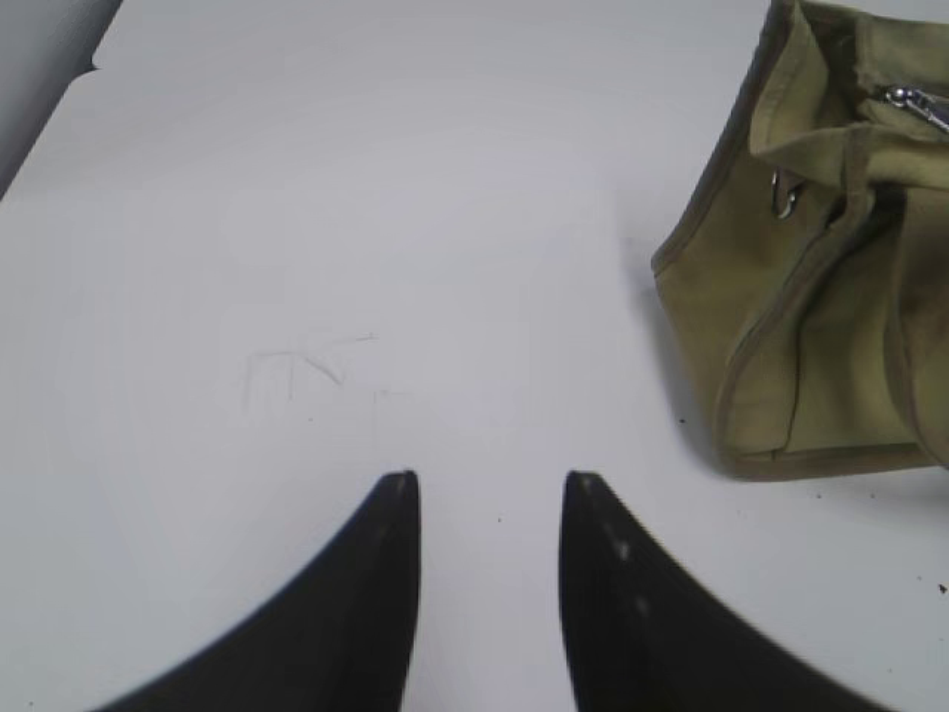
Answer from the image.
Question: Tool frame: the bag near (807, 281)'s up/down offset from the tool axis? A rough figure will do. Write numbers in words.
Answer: Eighteen millimetres up.

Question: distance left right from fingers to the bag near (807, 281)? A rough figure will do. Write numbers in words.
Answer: Eighty-five millimetres right.

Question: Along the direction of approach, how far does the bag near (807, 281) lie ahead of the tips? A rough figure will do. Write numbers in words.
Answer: Eighty-seven millimetres.

